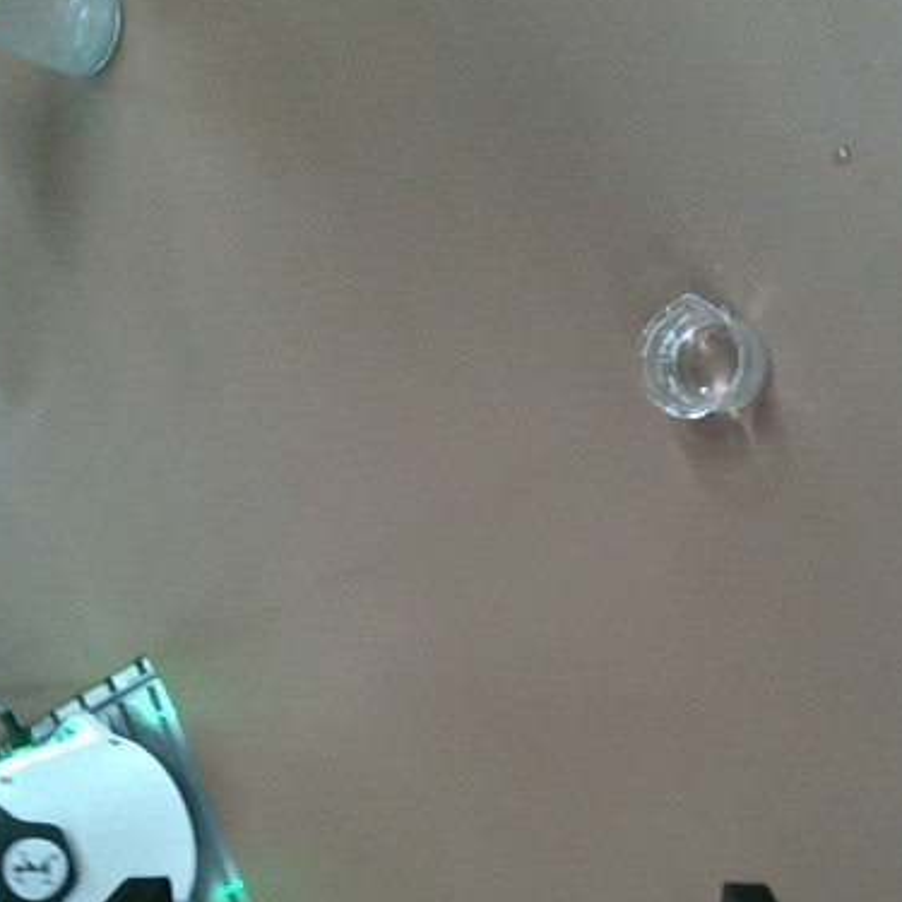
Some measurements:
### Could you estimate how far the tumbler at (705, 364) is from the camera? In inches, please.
17.9 inches

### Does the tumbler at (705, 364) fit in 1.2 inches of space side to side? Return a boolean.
False

